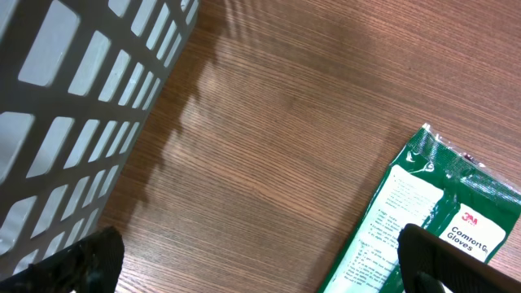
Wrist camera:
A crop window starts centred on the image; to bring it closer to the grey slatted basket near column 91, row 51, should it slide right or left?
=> left
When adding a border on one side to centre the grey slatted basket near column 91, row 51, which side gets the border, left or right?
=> left
